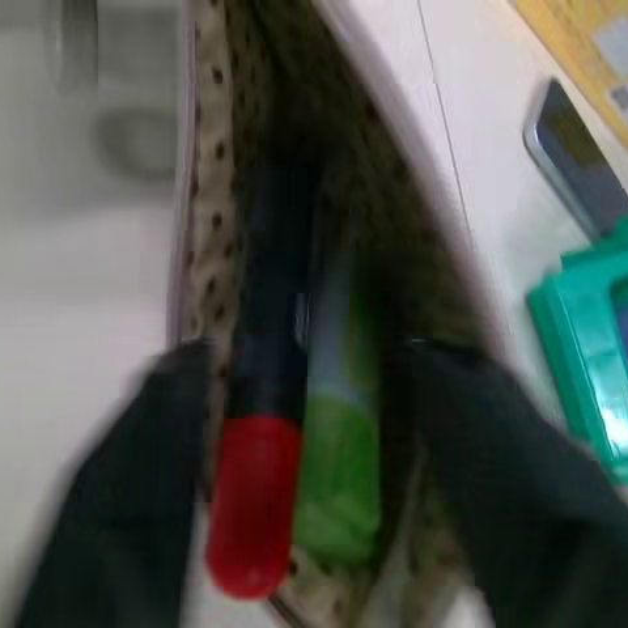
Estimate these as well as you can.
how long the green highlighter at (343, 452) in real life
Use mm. 67 mm
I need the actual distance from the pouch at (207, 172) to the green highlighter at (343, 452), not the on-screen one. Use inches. 2.9 in
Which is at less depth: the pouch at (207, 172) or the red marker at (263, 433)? the red marker
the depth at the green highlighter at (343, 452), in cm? 10.7 cm
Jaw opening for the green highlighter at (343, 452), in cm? 1.6 cm
